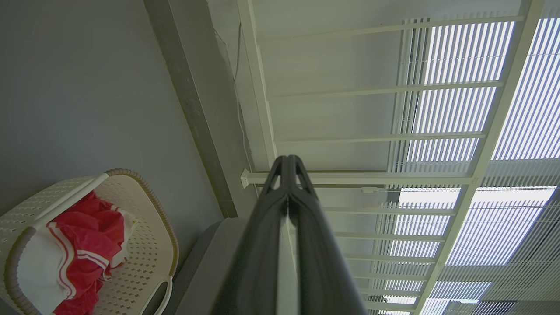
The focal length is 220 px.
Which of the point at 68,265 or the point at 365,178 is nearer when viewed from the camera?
the point at 68,265

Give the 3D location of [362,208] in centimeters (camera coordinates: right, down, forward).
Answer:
(40.4, 28.3, 102.9)

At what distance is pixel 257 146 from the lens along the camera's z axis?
1099 millimetres

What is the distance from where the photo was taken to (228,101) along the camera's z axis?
889 millimetres

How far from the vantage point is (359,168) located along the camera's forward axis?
94.9cm

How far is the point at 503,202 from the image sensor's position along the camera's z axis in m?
0.91

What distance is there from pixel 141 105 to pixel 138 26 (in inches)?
8.12

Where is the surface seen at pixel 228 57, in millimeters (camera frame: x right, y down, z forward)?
(-208, -383, 878)

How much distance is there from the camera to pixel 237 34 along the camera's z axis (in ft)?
2.68

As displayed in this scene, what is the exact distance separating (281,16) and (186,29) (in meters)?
0.31

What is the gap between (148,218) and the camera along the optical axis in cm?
44.0

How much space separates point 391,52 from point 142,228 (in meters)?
0.87

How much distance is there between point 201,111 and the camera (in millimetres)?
702

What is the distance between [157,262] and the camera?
45.8 centimetres

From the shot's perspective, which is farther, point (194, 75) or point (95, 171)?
point (194, 75)

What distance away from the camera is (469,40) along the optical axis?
2.040 feet

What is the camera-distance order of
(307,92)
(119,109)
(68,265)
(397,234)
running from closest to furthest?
(68,265) < (119,109) < (307,92) < (397,234)

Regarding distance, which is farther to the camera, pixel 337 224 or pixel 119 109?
pixel 337 224

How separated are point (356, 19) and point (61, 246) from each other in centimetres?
89.7

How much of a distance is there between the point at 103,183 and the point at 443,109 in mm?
983

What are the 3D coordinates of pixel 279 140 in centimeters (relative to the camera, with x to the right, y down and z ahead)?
(0.2, -4.0, 88.8)

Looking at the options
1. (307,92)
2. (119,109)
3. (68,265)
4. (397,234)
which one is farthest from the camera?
(397,234)

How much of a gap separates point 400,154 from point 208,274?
2.636ft
